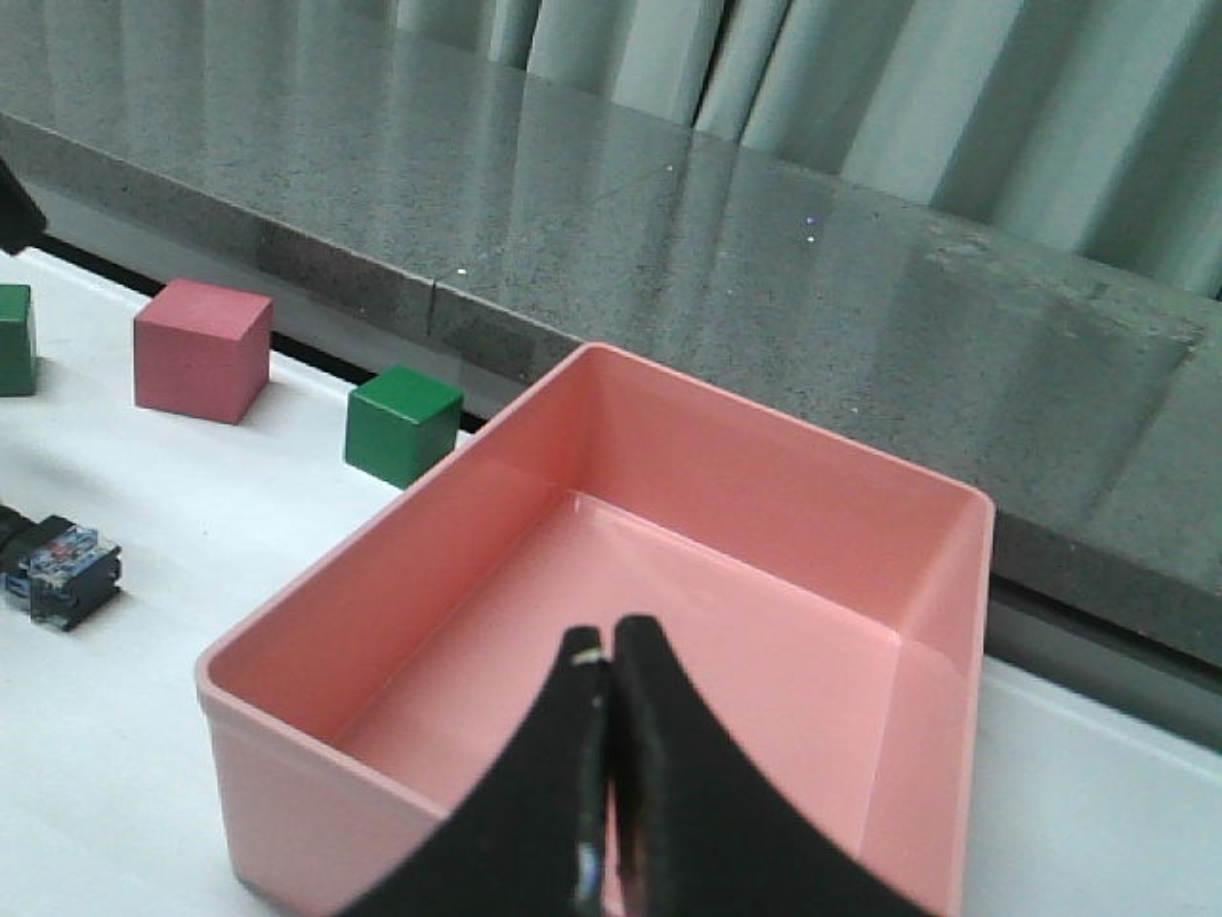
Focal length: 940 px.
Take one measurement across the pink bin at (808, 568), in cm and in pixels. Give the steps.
Actual span: about 29.5 cm
Edges: (235, 630), (982, 627)
Apparent span = sqrt((982 - 235)^2 + (630 - 627)^2) = 747 px
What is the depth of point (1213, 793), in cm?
49.6
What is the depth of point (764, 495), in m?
0.536
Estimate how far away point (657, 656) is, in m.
0.102
